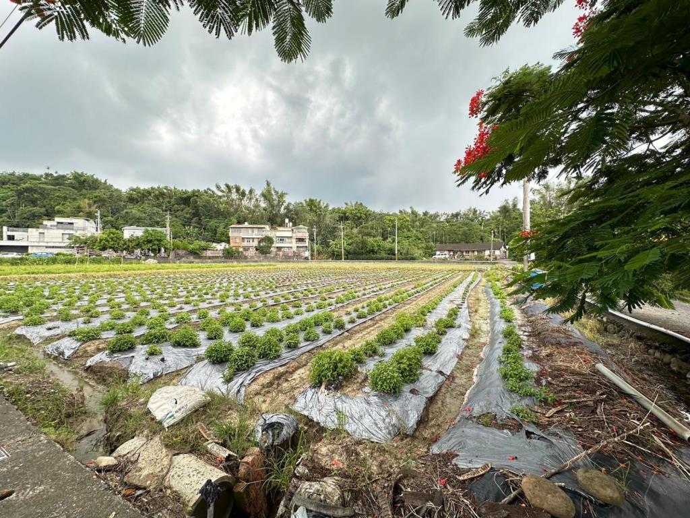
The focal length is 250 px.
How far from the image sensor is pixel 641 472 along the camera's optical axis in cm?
226

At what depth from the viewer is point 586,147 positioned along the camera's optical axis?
137 cm

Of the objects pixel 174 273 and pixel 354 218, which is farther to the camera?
pixel 354 218

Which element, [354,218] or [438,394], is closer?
[438,394]

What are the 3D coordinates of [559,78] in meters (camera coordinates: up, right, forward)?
(0.91, 1.09, 1.27)

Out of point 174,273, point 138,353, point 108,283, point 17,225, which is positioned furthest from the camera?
point 17,225

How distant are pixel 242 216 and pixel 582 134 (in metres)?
71.3

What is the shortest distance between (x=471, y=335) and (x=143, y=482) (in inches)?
318

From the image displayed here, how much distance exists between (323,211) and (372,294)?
5216 cm

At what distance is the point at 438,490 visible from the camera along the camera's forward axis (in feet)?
7.30

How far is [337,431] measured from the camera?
3367mm

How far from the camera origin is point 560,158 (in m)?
2.17

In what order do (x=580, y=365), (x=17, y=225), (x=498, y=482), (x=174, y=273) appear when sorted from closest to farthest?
(x=498, y=482) < (x=580, y=365) < (x=174, y=273) < (x=17, y=225)

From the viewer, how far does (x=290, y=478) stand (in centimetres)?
259

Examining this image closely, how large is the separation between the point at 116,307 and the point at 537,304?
17.1m

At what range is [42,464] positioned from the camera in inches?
92.4

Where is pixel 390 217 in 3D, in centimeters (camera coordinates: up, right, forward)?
(1129, 1239, 6850)

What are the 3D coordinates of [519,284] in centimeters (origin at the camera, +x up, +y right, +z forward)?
(-22, 151, 219)

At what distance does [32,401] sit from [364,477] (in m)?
4.90

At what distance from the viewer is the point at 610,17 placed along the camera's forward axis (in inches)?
64.2

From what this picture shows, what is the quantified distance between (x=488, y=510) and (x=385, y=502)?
2.63 ft

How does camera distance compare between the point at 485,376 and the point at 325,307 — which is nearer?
the point at 485,376

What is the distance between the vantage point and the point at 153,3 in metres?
1.21
